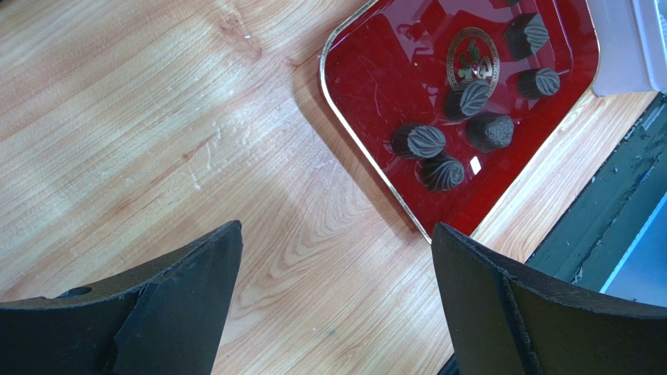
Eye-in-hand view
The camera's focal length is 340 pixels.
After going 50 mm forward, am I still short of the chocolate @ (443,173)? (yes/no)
yes

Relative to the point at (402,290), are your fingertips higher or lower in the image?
higher

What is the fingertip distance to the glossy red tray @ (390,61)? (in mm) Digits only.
126

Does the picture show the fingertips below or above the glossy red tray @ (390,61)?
below

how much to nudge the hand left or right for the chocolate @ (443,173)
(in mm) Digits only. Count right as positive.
71

